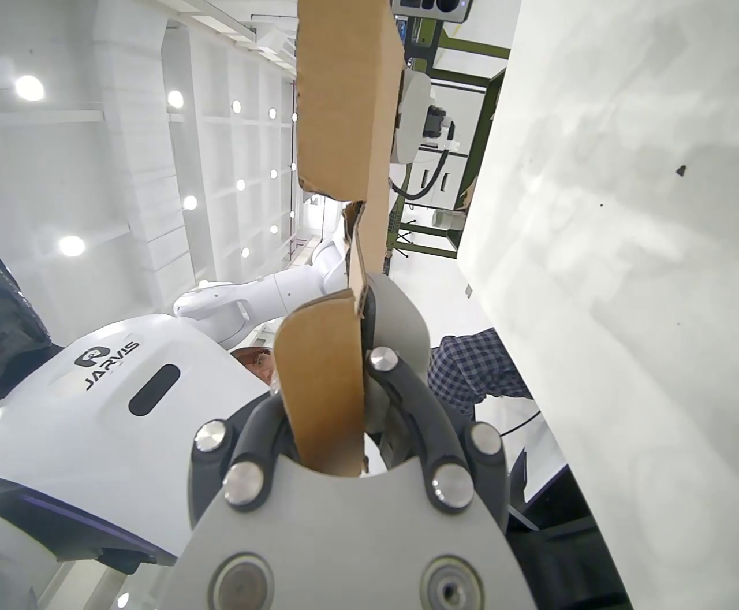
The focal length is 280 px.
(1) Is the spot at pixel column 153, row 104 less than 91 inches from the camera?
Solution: no
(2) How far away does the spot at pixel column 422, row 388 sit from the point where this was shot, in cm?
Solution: Around 7.9 centimetres.
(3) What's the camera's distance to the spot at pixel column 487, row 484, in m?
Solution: It's about 0.060 metres away.
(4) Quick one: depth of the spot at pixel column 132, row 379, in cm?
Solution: 28.7 centimetres or so.
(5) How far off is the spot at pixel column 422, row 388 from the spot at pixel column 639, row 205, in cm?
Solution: Best guess: 27.2 centimetres.
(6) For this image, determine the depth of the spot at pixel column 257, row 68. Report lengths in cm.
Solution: Estimated at 501.7 centimetres.
